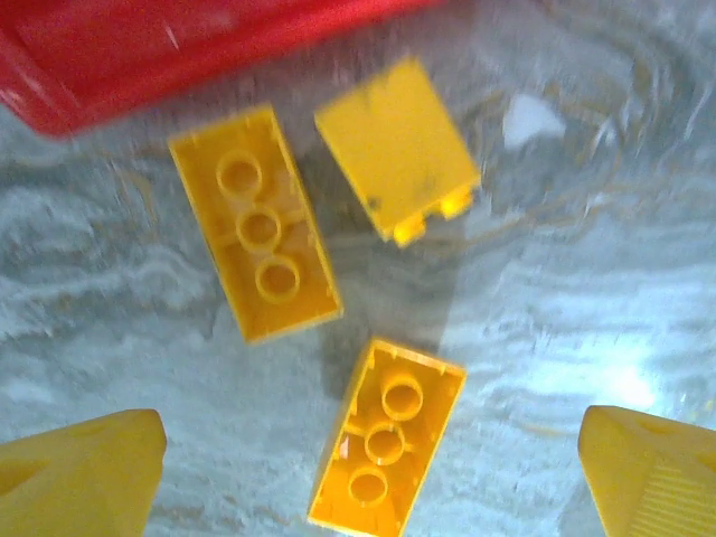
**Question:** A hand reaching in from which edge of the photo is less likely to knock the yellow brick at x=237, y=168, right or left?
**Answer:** right

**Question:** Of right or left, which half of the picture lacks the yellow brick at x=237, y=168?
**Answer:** right

